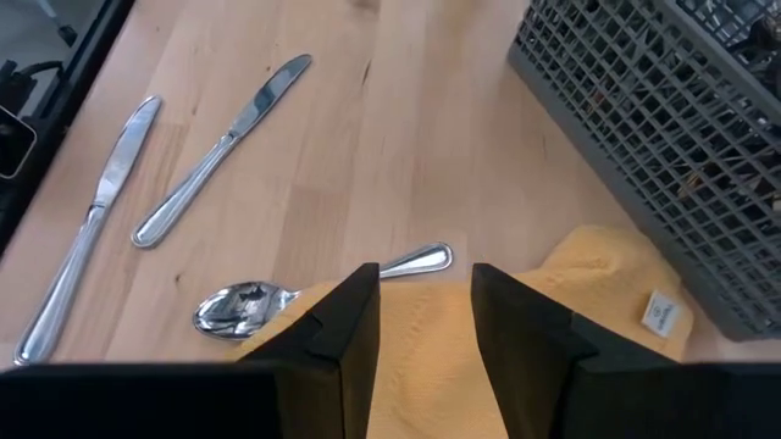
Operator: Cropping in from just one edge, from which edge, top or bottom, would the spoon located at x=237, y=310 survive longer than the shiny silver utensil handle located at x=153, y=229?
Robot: top
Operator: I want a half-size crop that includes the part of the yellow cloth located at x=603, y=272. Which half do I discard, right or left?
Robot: left
